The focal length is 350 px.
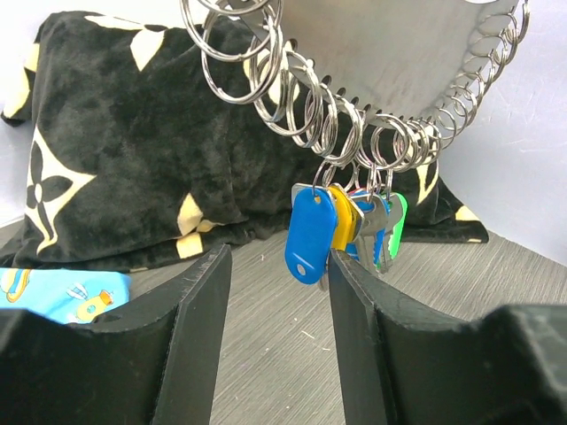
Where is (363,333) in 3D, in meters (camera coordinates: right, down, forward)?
(0.020, 0.029, 0.085)

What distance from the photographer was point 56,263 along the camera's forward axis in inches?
17.04

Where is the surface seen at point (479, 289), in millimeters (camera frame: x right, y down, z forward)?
(274, 105, 482)

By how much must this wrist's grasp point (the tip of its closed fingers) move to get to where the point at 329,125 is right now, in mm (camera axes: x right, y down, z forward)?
(17, -45, -39)

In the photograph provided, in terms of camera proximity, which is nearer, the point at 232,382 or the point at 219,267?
the point at 219,267

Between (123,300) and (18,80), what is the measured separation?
34.6cm

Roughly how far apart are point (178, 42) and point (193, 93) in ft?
0.259

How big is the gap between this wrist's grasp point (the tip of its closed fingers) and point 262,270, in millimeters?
339

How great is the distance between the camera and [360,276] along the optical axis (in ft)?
0.351

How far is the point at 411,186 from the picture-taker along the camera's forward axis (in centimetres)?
51.3

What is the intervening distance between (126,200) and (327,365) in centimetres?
30.3

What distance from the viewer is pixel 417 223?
21.99 inches

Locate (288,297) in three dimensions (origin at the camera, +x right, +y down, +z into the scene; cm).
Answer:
(0.6, 10.8, 44.6)

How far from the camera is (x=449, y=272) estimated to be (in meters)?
0.503

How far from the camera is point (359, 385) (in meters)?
0.090

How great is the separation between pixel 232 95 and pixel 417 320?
0.400 metres

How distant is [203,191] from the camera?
436 millimetres

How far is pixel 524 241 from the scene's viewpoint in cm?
61.5

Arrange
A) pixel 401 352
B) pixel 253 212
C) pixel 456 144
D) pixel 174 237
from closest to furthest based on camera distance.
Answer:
pixel 401 352 → pixel 174 237 → pixel 253 212 → pixel 456 144

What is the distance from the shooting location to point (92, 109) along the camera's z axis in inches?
15.90

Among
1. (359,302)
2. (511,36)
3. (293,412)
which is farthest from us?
(293,412)

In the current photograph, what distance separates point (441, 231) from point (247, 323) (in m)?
0.347

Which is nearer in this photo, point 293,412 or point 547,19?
point 293,412

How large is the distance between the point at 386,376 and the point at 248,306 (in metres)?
0.378

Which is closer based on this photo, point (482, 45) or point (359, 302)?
point (359, 302)

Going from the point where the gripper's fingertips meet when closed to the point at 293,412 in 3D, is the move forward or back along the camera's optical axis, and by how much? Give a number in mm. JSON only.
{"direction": "forward", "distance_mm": 185}

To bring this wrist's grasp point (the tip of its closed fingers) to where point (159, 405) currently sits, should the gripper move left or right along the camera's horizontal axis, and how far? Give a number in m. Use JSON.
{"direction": "left", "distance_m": 0.023}
